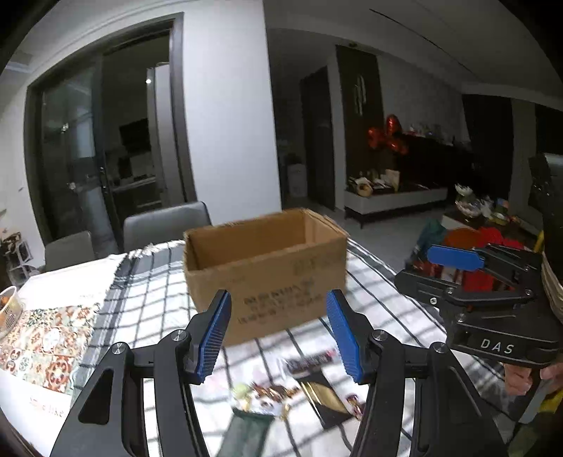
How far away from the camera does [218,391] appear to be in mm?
235

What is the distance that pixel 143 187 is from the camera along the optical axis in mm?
2865

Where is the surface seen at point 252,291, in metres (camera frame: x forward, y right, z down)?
(0.276, -0.035, 0.069)

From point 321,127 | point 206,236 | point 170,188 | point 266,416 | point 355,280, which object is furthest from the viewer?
point 321,127

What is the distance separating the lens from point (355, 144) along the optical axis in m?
2.352

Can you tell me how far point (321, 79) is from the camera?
7.777 ft

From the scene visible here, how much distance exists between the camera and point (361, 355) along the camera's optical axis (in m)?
0.070

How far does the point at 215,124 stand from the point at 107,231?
1196 mm

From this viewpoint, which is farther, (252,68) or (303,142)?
(303,142)

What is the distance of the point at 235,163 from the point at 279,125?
8.706 ft

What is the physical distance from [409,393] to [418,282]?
0.202 metres

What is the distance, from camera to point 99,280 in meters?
0.493

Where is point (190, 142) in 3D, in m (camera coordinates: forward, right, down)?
(1.237, -0.584, -0.634)

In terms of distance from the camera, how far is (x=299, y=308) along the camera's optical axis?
32.1 cm

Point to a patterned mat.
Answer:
[38,333]

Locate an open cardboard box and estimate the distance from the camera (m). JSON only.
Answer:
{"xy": [267, 266], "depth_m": 0.268}

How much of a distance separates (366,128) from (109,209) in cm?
285.0

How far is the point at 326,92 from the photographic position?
7.783 ft

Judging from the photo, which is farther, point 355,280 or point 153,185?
point 153,185
